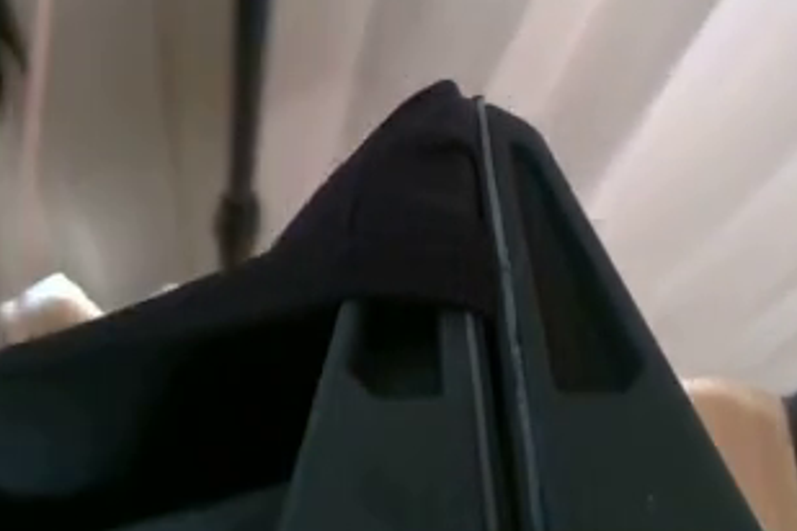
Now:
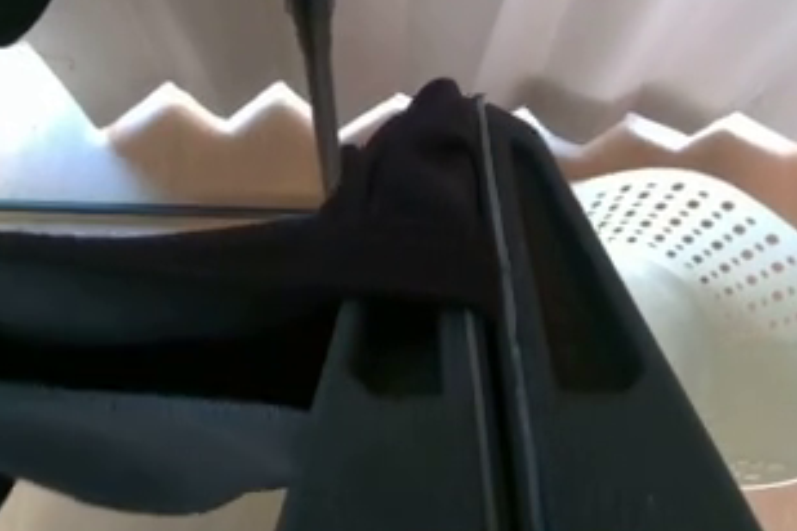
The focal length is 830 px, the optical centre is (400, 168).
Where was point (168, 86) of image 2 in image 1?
[58, 277]
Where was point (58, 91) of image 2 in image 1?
out of view
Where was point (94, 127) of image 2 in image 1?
out of view
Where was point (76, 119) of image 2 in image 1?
out of view
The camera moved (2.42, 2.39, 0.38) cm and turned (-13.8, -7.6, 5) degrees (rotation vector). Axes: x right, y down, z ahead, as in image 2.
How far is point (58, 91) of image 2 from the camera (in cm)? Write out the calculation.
In image 1: out of view, so can't triangulate
Depth ≈ 136.7 cm
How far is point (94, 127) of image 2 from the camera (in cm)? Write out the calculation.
In image 1: out of view, so can't triangulate
Depth ≈ 134.9 cm
